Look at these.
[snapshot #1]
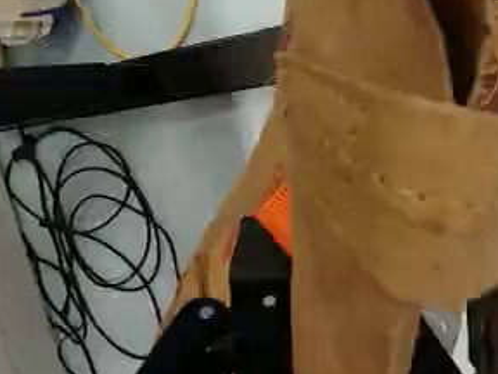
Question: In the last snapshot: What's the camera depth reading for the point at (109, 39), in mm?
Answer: 633 mm

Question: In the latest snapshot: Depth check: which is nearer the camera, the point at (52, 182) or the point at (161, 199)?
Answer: the point at (161, 199)

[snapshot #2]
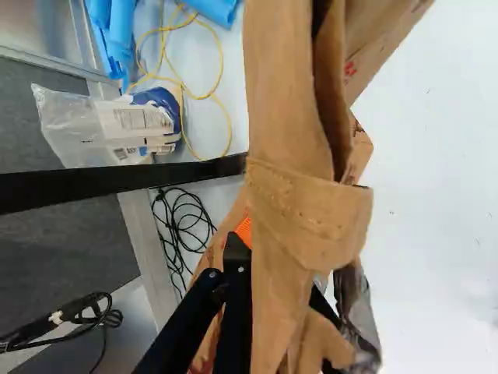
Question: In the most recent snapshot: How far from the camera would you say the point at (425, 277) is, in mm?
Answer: 490 mm

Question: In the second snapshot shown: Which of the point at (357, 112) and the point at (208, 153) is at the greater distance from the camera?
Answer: the point at (208, 153)

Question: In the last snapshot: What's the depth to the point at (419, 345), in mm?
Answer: 517 mm

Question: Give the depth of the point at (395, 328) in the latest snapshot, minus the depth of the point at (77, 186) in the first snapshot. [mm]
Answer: -219 mm

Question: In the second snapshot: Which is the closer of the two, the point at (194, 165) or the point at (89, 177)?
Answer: the point at (89, 177)

